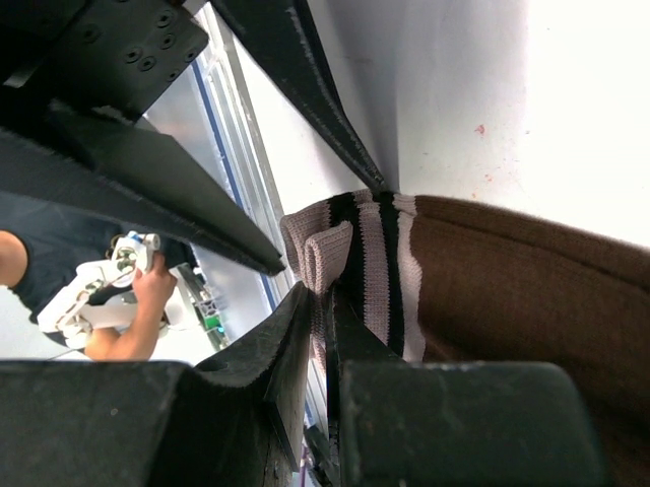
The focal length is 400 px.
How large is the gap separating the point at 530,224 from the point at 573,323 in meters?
0.024

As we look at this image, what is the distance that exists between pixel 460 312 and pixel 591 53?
7.2 centimetres

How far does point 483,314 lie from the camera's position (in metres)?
0.109

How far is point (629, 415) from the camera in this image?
8.1 centimetres

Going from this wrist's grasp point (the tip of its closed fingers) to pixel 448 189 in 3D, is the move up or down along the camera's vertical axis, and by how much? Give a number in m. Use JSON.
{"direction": "up", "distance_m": 0.033}

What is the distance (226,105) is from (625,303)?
242 mm

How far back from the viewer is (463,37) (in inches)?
3.57

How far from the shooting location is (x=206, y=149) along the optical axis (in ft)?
1.114

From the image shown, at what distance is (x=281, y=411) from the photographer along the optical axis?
7.1 cm

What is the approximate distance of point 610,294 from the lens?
0.261 ft

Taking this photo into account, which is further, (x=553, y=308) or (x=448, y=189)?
(x=448, y=189)

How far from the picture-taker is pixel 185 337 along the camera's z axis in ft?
3.500

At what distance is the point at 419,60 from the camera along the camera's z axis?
10.5 cm

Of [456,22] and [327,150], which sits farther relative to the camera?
[327,150]

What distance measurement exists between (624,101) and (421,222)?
62 mm

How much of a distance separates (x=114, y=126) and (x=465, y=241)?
107 millimetres

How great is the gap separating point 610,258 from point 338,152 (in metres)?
0.074

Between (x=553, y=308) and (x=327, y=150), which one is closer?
(x=553, y=308)

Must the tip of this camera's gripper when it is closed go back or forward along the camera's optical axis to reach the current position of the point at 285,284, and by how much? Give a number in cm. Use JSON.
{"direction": "forward", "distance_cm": 13.6}

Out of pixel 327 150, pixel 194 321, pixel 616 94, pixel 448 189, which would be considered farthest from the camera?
pixel 194 321

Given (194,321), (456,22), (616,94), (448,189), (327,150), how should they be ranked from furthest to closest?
(194,321) → (327,150) → (448,189) → (456,22) → (616,94)

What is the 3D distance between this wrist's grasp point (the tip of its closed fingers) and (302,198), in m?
0.073

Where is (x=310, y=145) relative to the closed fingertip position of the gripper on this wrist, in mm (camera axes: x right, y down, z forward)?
(-5, -62, 31)

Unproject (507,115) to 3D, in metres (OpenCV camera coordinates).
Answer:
(0.039, -0.028, 0.088)

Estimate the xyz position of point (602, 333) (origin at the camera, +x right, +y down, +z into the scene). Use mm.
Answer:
(56, 19, 82)

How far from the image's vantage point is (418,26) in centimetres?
10.1

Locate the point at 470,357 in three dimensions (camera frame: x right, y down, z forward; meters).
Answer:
(0.041, 0.035, 0.120)
